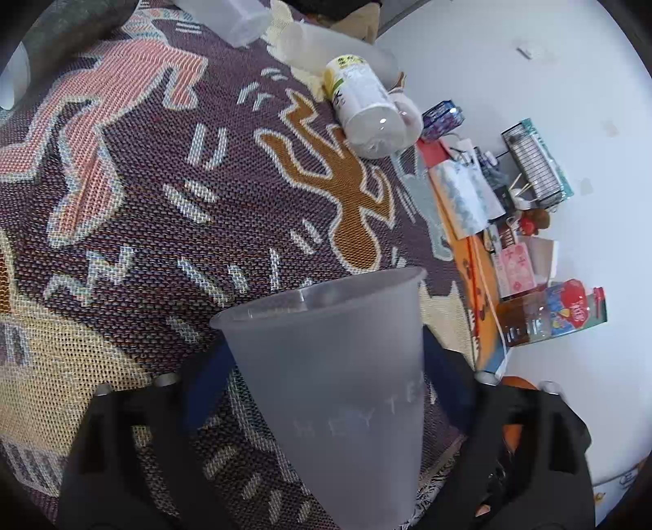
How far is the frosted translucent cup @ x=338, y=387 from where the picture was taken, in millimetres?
77

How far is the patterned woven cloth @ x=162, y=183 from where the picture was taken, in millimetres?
112

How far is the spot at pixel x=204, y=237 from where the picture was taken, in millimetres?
122

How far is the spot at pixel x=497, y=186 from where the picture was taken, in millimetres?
606

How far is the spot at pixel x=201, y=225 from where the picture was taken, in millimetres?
123

